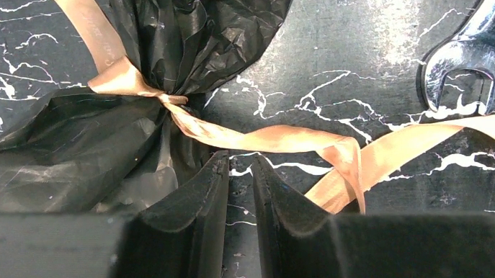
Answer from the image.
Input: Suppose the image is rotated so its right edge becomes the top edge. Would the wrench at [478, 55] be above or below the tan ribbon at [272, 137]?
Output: above
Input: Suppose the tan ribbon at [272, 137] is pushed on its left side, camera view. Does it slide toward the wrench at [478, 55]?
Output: yes
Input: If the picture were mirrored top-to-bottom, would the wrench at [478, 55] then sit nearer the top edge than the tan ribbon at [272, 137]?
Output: no
